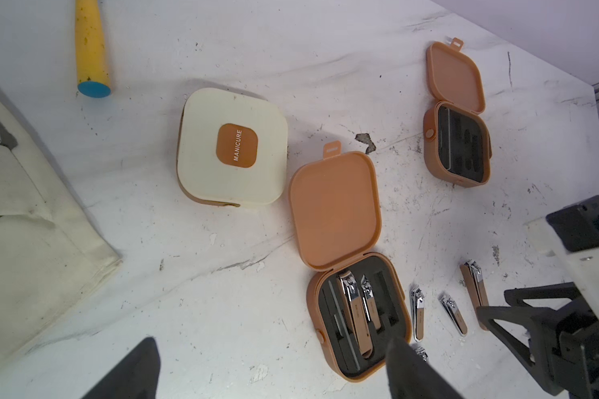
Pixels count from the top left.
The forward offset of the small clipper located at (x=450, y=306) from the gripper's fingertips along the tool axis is 19.5 cm.
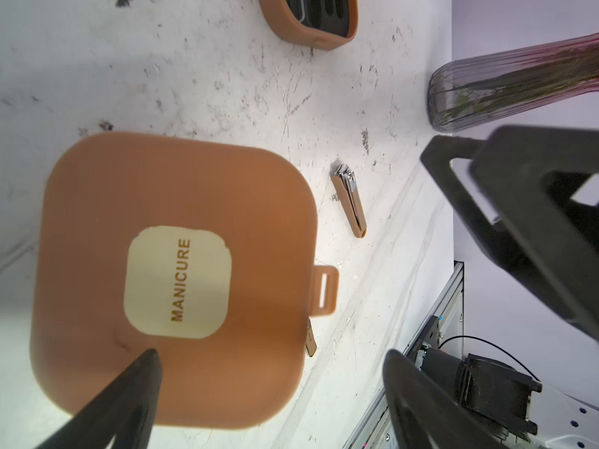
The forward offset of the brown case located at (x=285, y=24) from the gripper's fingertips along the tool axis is 16.6 cm.
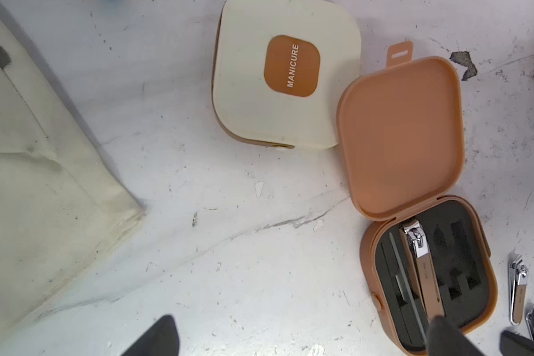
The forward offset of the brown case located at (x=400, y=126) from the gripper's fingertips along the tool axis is 16.1 cm.
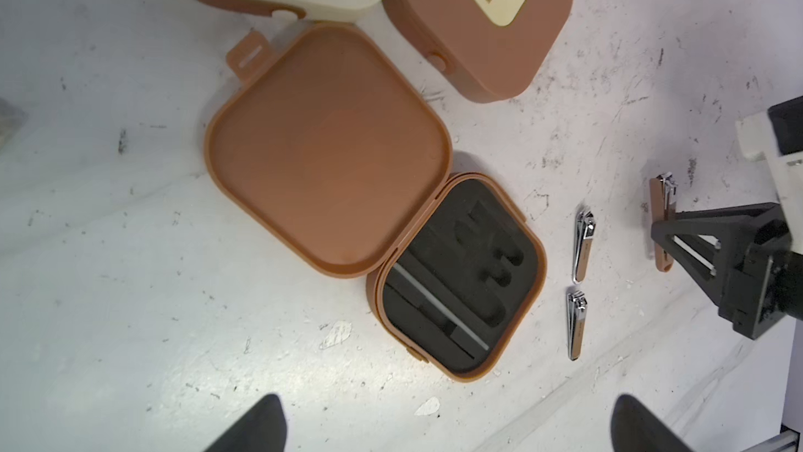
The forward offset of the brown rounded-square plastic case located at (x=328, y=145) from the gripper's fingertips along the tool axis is 13.0 cm.
